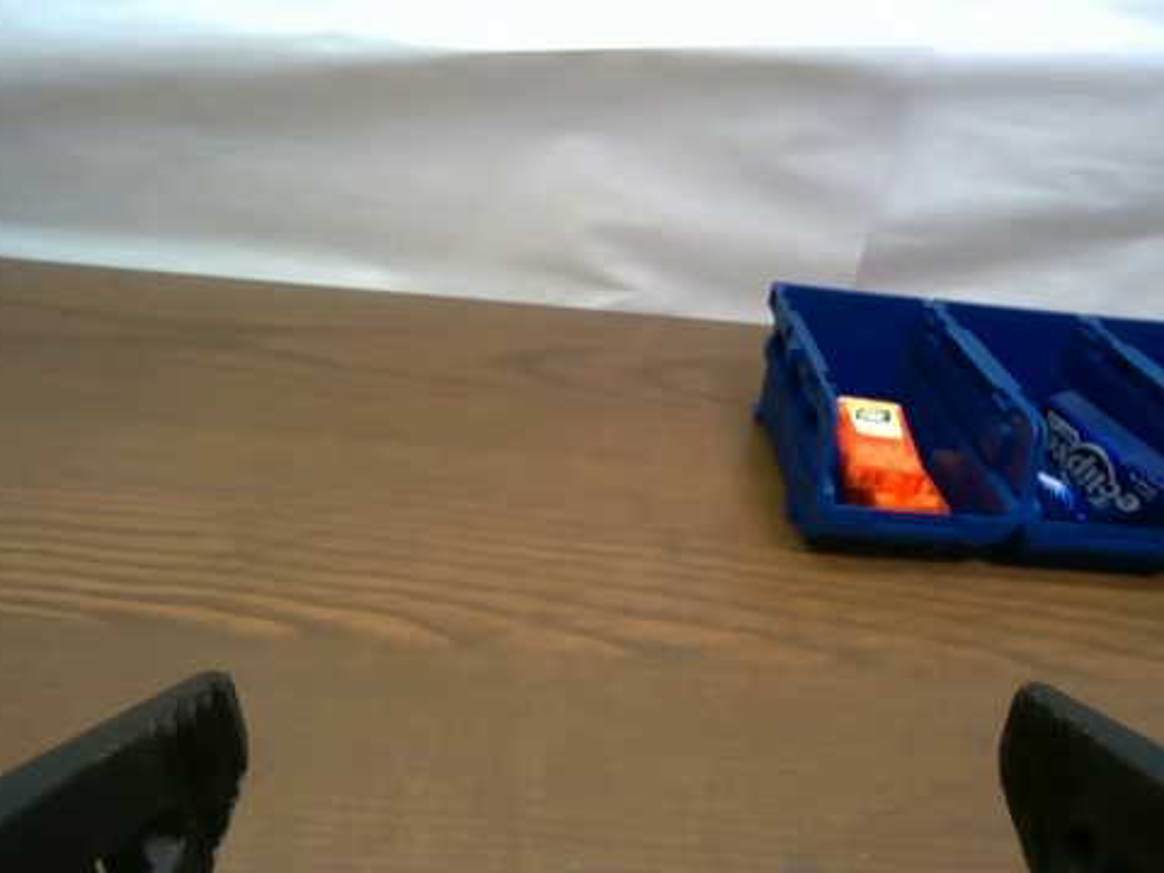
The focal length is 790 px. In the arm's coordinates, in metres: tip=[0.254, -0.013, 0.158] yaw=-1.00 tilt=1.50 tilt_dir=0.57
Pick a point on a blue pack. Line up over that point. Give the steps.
Blue pack: at (1121, 476)
Spot straight below the gripper: below the picture
Offset right in the picture: about 0.258 m
Offset up in the picture: about 0.283 m
Picture right, in the arm's axes = (cos(yaw), sin(yaw)) = (cos(-1.00), sin(-1.00)) = (0.540, -0.841)
Picture up, in the arm's axes = (-sin(yaw), cos(yaw)) = (0.841, 0.540)
Move = offset right * picture right + offset up * picture up = 0.258 * (0.540, -0.841) + 0.283 * (0.841, 0.540) = (0.377, -0.064) m
New position = tip + move = (0.254, -0.013) + (0.377, -0.064) = (0.631, -0.077) m
Distance to move = sqrt(0.377^2 + (-0.064)^2) = 0.382 m
Lined up before moving (within 0.02 m)? 0.382 >= 0.02, so no
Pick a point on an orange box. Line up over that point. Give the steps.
Orange box: at (891, 483)
Spot straight below the gripper: below the picture
Offset right in the picture: about 0.139 m
Offset up in the picture: about 0.268 m
Picture right, in the arm's axes = (cos(yaw), sin(yaw)) = (cos(-1.00), sin(-1.00)) = (0.540, -0.841)
Picture up, in the arm's axes = (-sin(yaw), cos(yaw)) = (0.841, 0.540)
Move = offset right * picture right + offset up * picture up = 0.139 * (0.540, -0.841) + 0.268 * (0.841, 0.540) = (0.300, 0.028) m
New position = tip + move = (0.254, -0.013) + (0.300, 0.028) = (0.554, 0.015) m
Distance to move = sqrt(0.300^2 + 0.028^2) = 0.301 m
Lined up before moving (within 0.02 m)? 0.301 >= 0.02, so no
